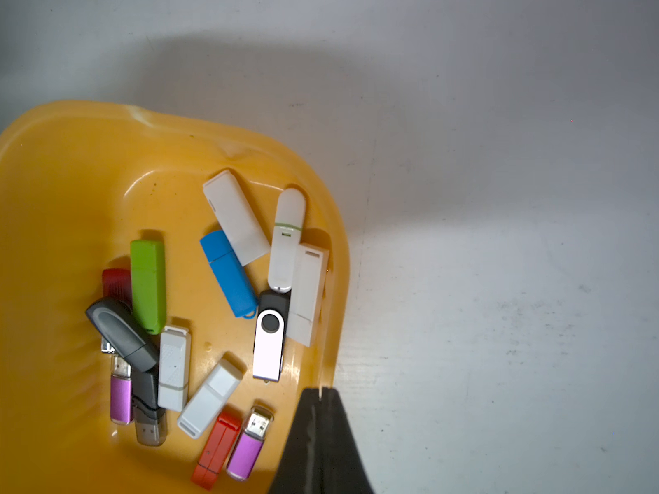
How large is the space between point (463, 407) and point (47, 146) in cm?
26.2

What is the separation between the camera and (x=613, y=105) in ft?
0.51

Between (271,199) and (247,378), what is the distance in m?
0.11

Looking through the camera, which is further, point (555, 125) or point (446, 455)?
point (446, 455)

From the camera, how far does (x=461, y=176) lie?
16.1 cm

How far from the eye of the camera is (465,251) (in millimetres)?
167

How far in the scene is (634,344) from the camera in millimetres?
171

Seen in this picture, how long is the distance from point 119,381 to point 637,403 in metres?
0.33

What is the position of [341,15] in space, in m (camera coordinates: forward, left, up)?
(0.151, -0.006, 0.118)

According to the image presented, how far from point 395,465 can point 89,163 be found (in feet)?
0.83

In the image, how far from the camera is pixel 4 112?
16.1 centimetres

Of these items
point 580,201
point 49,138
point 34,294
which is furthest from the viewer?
point 580,201

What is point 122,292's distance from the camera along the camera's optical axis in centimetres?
17.2

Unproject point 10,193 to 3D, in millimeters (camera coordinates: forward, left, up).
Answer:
(119, 149, 23)

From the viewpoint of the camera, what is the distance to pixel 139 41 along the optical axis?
15.4 cm

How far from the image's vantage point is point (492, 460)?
0.609ft

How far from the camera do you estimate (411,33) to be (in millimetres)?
152

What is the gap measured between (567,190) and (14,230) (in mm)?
286

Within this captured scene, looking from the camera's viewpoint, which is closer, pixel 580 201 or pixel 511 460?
pixel 580 201

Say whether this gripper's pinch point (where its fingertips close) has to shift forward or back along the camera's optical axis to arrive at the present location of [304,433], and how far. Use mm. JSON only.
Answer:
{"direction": "back", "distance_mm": 23}

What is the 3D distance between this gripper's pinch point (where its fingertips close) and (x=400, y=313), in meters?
0.09

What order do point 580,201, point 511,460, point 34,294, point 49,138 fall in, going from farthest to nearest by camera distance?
point 511,460, point 580,201, point 34,294, point 49,138

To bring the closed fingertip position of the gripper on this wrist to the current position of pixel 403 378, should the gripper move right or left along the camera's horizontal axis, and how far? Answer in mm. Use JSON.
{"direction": "right", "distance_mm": 52}

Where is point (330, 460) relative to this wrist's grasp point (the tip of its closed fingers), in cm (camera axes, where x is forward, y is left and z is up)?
(-3.1, -0.6, 0.4)

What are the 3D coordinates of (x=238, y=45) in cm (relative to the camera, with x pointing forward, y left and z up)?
(15.4, 5.2, 10.7)

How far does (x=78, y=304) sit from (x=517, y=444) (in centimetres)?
28.6

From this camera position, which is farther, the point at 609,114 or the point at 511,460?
the point at 511,460
